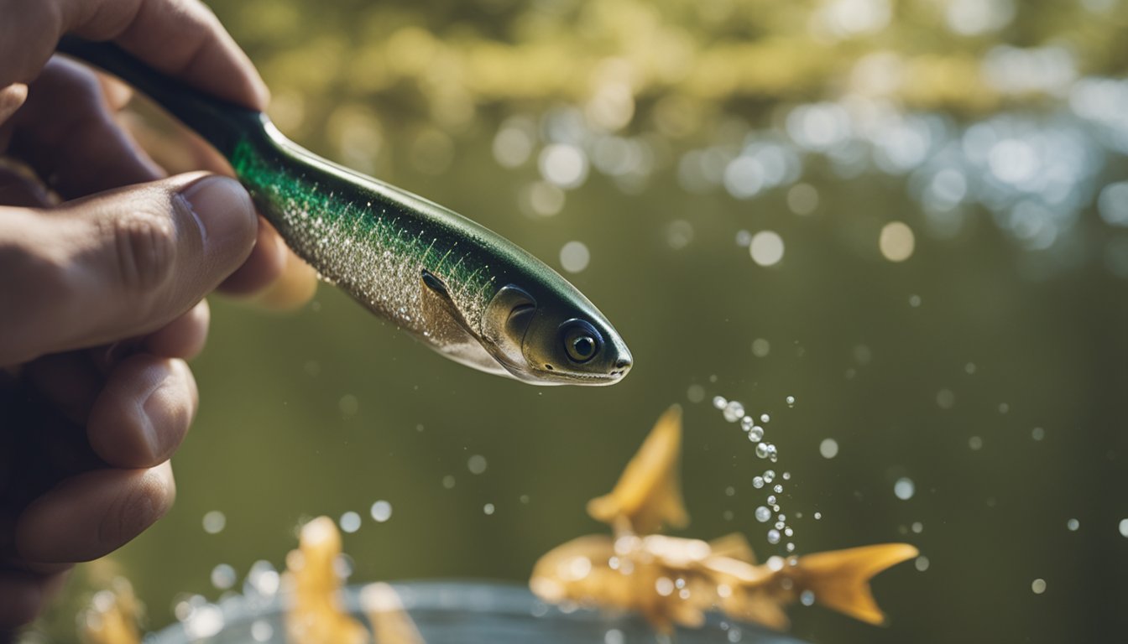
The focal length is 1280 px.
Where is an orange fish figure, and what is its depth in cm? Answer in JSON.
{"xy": [695, 562], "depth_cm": 27.7}
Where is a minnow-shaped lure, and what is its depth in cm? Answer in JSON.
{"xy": [397, 245], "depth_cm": 21.1}
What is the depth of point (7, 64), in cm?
22.2
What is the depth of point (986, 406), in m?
0.300
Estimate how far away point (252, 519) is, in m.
0.345
